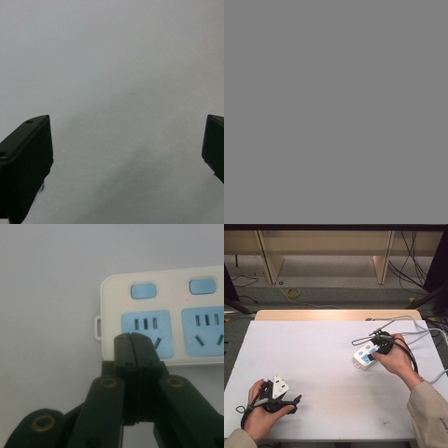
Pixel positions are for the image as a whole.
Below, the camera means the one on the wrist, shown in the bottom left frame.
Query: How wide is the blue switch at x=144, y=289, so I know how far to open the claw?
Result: Best guess: 1.2 centimeters.
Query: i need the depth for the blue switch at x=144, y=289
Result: Its depth is about 14.9 centimeters.
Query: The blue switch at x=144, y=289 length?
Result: around 1.8 centimeters
